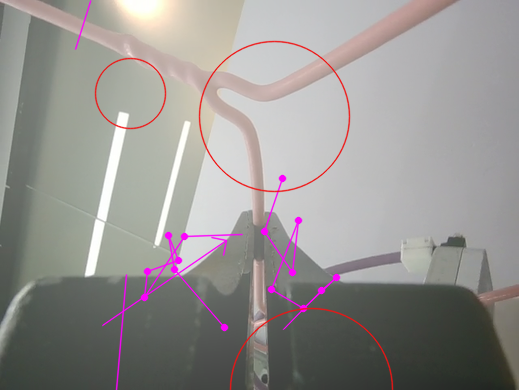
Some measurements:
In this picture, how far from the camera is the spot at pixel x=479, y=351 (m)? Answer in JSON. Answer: {"answer_m": 0.029}
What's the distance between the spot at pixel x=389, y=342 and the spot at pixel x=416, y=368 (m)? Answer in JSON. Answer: {"answer_m": 0.003}
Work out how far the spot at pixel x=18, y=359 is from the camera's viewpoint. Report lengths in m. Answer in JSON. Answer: {"answer_m": 0.029}
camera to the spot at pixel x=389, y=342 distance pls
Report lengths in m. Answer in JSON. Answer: {"answer_m": 0.029}
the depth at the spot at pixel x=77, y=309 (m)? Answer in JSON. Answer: {"answer_m": 0.032}
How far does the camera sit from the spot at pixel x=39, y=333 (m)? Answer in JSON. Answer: {"answer_m": 0.030}
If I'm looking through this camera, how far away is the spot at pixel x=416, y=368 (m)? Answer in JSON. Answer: {"answer_m": 0.028}
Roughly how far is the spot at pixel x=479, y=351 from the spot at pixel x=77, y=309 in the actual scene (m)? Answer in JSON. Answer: {"answer_m": 0.039}
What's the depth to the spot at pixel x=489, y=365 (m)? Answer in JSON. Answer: {"answer_m": 0.028}
